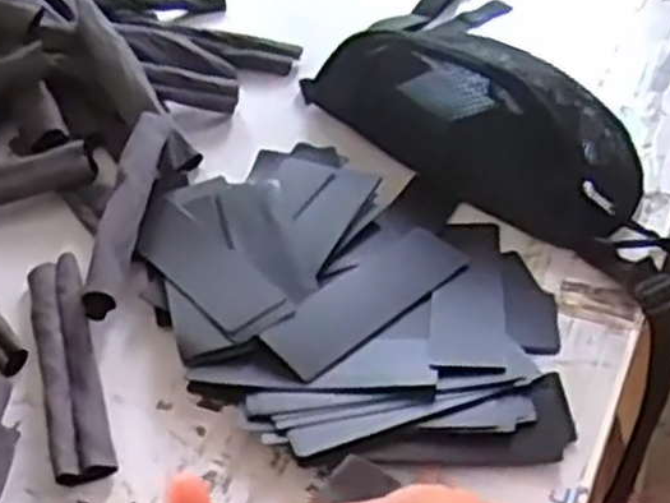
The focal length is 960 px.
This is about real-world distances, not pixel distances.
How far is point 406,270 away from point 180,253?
0.15 metres

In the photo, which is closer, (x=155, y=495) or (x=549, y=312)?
(x=155, y=495)

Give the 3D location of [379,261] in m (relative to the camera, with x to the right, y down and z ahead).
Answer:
(0.030, 0.006, 0.646)

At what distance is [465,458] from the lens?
1.751 ft

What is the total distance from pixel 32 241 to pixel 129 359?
0.14 metres

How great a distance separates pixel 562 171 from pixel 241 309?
23.3 cm

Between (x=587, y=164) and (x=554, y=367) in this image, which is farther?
(x=587, y=164)

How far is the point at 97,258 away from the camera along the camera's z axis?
65.6 centimetres

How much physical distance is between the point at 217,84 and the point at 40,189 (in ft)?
0.58

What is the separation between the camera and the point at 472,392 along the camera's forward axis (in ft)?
1.82

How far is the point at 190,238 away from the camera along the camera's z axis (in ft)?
2.16

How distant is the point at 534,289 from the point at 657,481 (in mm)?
810

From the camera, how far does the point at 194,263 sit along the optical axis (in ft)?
2.09

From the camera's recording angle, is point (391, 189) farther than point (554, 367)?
Yes

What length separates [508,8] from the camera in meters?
0.92

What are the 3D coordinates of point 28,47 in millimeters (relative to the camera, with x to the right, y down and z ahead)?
(-253, -168, 789)

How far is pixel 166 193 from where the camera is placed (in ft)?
2.34

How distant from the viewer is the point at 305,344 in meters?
0.58

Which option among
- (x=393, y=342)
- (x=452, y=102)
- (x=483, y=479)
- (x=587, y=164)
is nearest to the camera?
(x=483, y=479)

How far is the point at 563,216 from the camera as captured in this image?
650 mm

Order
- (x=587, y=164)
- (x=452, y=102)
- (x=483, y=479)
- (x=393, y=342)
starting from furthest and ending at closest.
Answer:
(x=452, y=102), (x=587, y=164), (x=393, y=342), (x=483, y=479)

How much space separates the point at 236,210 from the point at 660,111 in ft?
1.15

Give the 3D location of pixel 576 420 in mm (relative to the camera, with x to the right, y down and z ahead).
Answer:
(136, 96, 550)
